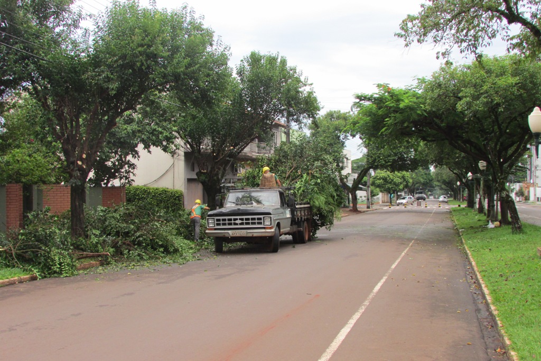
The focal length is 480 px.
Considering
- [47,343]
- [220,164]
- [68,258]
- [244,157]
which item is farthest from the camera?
[244,157]

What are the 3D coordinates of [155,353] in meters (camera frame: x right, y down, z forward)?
(-1.30, 1.96, 5.44)

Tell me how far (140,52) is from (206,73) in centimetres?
224

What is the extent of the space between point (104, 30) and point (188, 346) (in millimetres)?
10483

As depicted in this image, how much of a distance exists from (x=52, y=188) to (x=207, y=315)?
1364 centimetres

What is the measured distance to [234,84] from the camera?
23.3 metres

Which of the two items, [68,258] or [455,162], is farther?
[455,162]

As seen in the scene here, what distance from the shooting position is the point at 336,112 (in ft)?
164

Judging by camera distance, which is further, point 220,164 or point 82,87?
point 220,164

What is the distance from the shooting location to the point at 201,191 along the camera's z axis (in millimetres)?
35031

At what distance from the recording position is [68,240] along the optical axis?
476 inches

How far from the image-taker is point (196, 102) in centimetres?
1506

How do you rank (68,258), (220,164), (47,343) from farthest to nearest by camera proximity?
(220,164) → (68,258) → (47,343)

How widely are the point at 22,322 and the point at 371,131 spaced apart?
53.4 feet

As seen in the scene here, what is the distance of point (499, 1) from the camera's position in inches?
488

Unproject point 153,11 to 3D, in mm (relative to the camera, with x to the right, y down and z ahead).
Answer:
(-3348, -4837, 13727)

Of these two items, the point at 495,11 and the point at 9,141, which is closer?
the point at 495,11

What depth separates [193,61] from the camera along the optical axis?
14.0 m

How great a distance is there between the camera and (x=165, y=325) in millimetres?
6633

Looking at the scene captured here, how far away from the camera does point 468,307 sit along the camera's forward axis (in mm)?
7992

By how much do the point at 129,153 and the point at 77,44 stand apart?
27.3 feet

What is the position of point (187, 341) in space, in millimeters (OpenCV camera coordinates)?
(-1020, 1975, 5879)

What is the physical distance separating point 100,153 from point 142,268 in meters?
9.47
